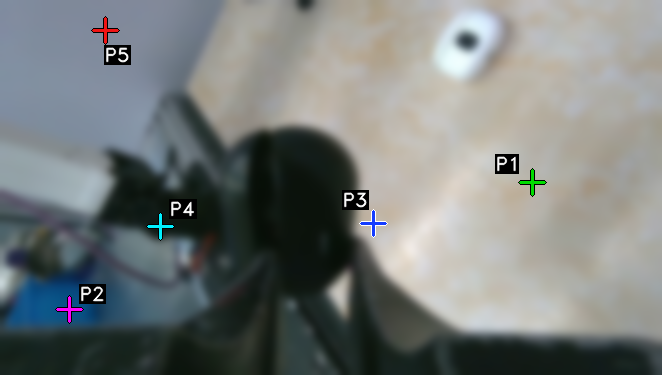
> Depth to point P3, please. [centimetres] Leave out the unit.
36
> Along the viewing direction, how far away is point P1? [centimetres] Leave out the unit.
27
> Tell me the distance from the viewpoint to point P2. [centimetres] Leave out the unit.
74
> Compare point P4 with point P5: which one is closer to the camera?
point P4
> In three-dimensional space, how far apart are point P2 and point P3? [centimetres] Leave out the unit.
67
